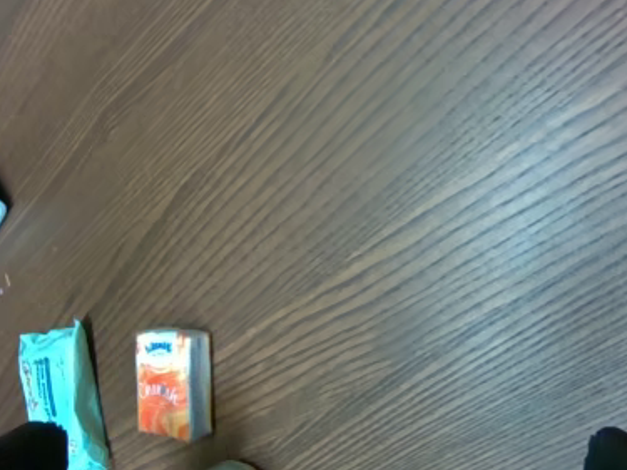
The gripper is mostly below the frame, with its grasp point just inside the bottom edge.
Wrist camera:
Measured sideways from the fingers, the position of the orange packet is 0.112 m to the left.
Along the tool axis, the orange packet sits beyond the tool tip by 0.247 m.
